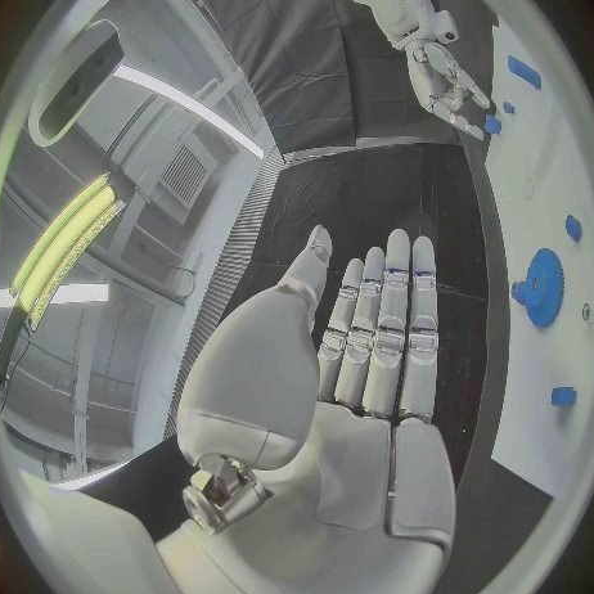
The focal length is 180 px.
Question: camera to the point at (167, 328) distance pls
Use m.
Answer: Roughly 1.64 m

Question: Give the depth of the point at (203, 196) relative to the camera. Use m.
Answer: Roughly 2.05 m

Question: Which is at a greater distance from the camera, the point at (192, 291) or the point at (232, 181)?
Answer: The point at (232, 181)

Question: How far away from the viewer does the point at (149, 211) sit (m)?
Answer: Roughly 1.65 m

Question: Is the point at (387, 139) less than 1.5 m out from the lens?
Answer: Yes

